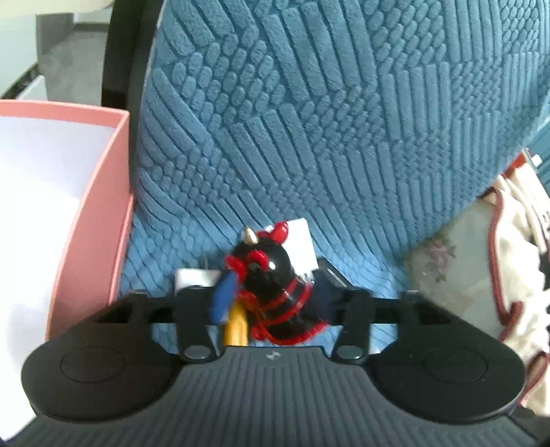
please estimate depth for the pink box @ <100, 220>
Roughly is fine.
Answer:
About 124 mm.
Tell me the distance between the camera and the blue textured backrest @ <309, 120>. Roughly is fine.
Answer:
About 169 mm.
The surface at <327, 174> or the surface at <322, 108>: which one is farther away from the camera?
Answer:
The surface at <327, 174>.
Say how far the surface at <403, 282> is from the surface at <344, 181>. Roughly is fine.
Answer:
About 196 mm.
Report the point-to-point distance between the pink box @ <100, 220> and the blue textured backrest @ <309, 120>. Roughly is fine.
Answer:
About 147 mm.
Is the surface at <257, 366> or is the surface at <366, 153> the farther one from the camera?
Answer:
The surface at <366, 153>.
Tell which is farther away: the surface at <403, 282> or the surface at <59, 229>.
Answer:
The surface at <403, 282>.
The surface at <344, 181> — depth? Roughly is fine.
Answer:
About 219 mm.
